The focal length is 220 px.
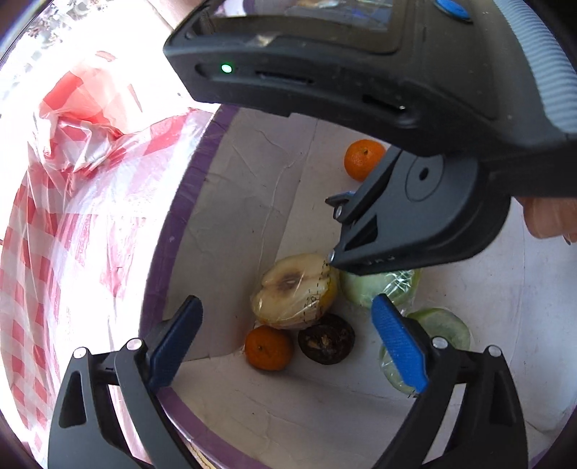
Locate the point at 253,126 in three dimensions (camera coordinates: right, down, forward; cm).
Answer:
(-2.4, -7.7, 14.1)

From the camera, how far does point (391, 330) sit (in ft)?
0.287

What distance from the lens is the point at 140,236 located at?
0.356 feet

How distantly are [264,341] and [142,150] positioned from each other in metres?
0.185

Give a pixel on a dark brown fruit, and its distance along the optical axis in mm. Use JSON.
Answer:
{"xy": [326, 343], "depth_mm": 133}

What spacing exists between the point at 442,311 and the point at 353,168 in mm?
127

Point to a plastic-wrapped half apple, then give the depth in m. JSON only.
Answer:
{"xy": [294, 292], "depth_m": 0.140}

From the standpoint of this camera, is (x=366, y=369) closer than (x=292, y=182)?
Yes

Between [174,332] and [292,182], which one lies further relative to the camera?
[292,182]

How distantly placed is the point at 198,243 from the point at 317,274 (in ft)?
0.245

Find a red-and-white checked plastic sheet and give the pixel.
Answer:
(65,217)

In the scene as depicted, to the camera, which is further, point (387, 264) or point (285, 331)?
point (285, 331)

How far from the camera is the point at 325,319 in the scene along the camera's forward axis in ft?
0.479

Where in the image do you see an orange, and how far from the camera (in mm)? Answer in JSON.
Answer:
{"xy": [362, 159], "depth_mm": 162}

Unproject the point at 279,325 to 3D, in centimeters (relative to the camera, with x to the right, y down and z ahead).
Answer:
(-0.5, 5.5, 13.2)

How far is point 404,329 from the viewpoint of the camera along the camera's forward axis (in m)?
0.077

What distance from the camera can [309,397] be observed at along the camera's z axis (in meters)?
0.127

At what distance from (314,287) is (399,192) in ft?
0.284

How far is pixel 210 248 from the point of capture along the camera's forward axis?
12.1 centimetres

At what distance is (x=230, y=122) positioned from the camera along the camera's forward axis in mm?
124

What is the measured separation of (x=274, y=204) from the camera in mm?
178
